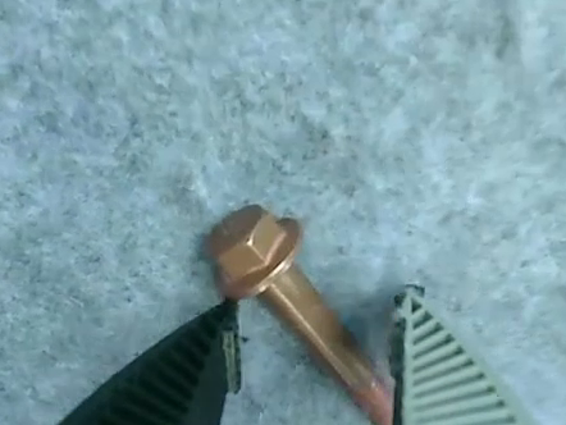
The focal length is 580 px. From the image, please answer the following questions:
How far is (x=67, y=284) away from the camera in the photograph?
0.129 m

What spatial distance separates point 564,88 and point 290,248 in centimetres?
5.8

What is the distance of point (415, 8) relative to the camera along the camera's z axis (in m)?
0.103

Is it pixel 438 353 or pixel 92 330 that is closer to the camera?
pixel 438 353

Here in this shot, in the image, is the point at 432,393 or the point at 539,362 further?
the point at 539,362

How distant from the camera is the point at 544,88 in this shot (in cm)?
10.8

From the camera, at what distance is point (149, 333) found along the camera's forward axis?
133 mm

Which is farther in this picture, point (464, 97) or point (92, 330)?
point (92, 330)

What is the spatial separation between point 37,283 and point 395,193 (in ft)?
0.267

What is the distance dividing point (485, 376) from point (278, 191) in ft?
0.169

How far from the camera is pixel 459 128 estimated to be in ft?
0.366

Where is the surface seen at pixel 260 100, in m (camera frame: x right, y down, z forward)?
(-0.004, -0.021, 0.110)

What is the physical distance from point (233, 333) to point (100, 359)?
0.130 feet

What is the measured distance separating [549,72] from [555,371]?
2.69 inches

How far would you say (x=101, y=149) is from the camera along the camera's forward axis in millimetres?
115

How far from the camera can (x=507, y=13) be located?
10.3 centimetres

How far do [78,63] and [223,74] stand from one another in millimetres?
27

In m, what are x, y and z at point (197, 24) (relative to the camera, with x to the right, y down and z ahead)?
(-0.015, -0.034, 0.105)

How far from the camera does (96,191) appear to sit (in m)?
0.119

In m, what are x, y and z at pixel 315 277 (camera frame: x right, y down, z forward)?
(0.007, 0.014, 0.126)

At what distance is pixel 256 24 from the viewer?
105mm
